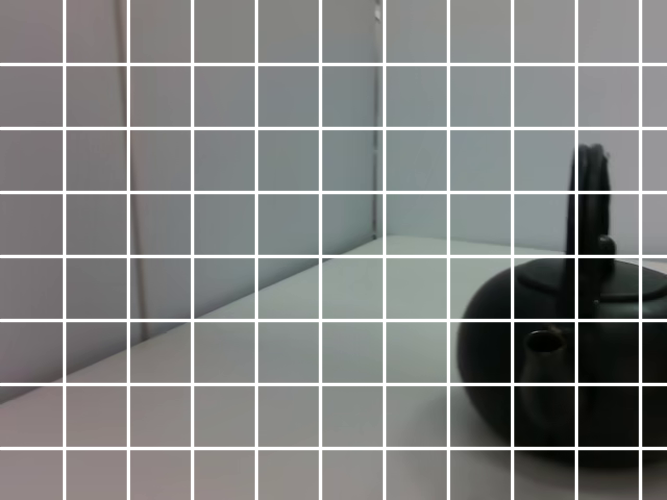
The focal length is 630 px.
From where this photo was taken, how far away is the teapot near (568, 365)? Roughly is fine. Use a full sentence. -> The camera sees the teapot near (568, 365) at a depth of 27 cm.
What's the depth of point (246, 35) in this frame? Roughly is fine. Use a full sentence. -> Measured from the camera, point (246, 35) is 57 cm away.
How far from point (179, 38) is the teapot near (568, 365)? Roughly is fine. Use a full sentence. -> Going straight from the teapot near (568, 365) to point (179, 38) covers 38 cm.
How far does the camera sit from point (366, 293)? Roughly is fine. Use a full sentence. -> Point (366, 293) appears at a camera distance of 59 cm.
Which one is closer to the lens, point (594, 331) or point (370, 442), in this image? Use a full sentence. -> Of point (594, 331) and point (370, 442), the shallower in depth is point (594, 331).
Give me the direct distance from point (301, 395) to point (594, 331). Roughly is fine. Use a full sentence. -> The direct distance between point (301, 395) and point (594, 331) works out to 18 cm.
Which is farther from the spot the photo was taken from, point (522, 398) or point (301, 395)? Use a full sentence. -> From the camera's viewpoint, the farther of point (522, 398) and point (301, 395) is point (301, 395).
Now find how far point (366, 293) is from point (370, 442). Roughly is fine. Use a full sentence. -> Point (370, 442) and point (366, 293) are 26 cm apart.
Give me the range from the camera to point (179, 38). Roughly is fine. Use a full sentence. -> Relative to the camera, point (179, 38) sits at a depth of 50 cm.
